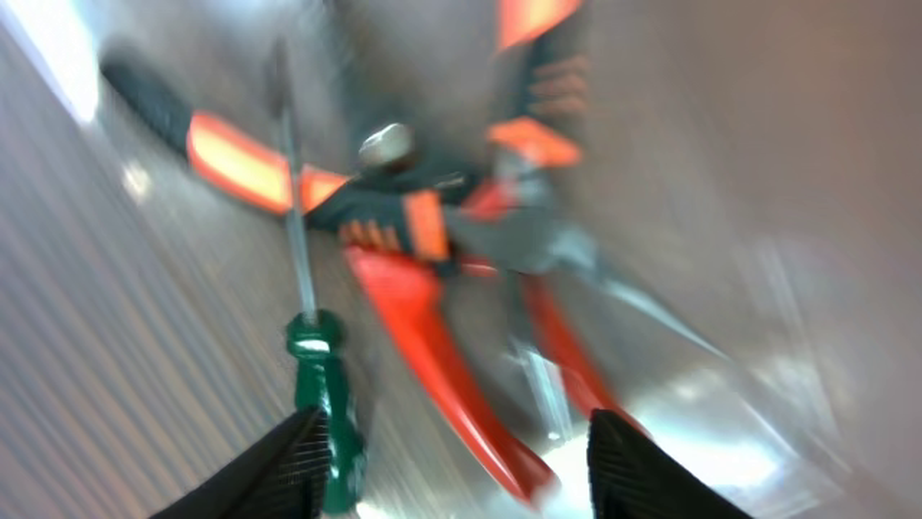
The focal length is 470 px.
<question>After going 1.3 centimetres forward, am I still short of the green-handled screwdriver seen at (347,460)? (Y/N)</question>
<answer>Y</answer>
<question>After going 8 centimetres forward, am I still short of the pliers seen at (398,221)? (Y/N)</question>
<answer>N</answer>
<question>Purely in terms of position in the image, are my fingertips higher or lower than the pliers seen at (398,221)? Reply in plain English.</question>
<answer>In the image, the fingertips appear lower than the pliers seen at (398,221).</answer>
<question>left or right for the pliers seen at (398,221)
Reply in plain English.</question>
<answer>To line up with the pliers seen at (398,221), the gripper must shift left.</answer>
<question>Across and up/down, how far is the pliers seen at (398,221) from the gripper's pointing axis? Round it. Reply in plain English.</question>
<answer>The alignment correction needed for the pliers seen at (398,221) in the gripper frame is 1 centimetre to the left and 3 centimetres up.</answer>
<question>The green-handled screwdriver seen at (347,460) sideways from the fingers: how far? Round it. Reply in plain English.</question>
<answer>With respect to the gripper tips, the lateral displacement of the green-handled screwdriver seen at (347,460) is 3 centimetres to the left.</answer>
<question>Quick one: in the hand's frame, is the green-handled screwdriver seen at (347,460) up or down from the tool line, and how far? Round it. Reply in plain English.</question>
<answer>The TCP, moving up or down in the gripper frame to center on the green-handled screwdriver seen at (347,460), needs to go 4 centimetres down.</answer>
